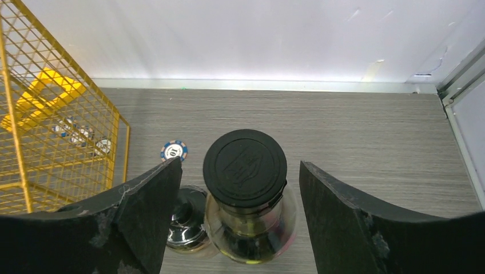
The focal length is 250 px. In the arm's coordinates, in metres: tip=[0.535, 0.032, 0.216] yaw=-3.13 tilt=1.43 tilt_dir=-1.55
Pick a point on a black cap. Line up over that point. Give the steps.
Black cap: at (245, 161)
Going straight down, the gripper lands at: (250, 229)
Offset right in the picture ≈ 0.007 m, after correcting for the viewing angle (in raw pixels, the point is left of the landing spot)
Offset up in the picture ≈ -0.024 m, after correcting for the viewing angle (in raw pixels, the point is above the landing spot)
Picture right, in the arm's axes = (cos(yaw), sin(yaw)) = (cos(-3.13), sin(-3.13)) = (-1.000, -0.012)
Picture up, in the arm's axes = (-sin(yaw), cos(yaw)) = (0.012, -1.000)
Move = offset right * picture right + offset up * picture up = 0.007 * (-1.000, -0.012) + (-0.024) * (0.012, -1.000) = (-0.007, 0.024) m
Target = tip + move = (0.535, 0.032) + (-0.007, 0.024) = (0.528, 0.056) m
Distance to move = sqrt((-0.007)^2 + 0.024^2) = 0.025 m
Already lined up (within 0.02 m)? 0.025 >= 0.02, so no
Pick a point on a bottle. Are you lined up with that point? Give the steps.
Bottle: at (238, 195)
Going straight down, the gripper lands at: (250, 229)
Offset right in the picture ≈ 0.004 m
Offset up in the picture ≈ -0.036 m, after correcting for the viewing angle (in raw pixels, the point is above the landing spot)
Picture right, in the arm's axes = (cos(yaw), sin(yaw)) = (cos(-3.13), sin(-3.13)) = (-1.000, -0.012)
Picture up, in the arm's axes = (-sin(yaw), cos(yaw)) = (0.012, -1.000)
Move = offset right * picture right + offset up * picture up = 0.004 * (-1.000, -0.012) + (-0.036) * (0.012, -1.000) = (-0.004, 0.036) m
Target = tip + move = (0.535, 0.032) + (-0.004, 0.036) = (0.531, 0.068) m
Distance to move = sqrt((-0.004)^2 + 0.036^2) = 0.036 m
Lined up (within 0.02 m)? 0.036 >= 0.02, so no
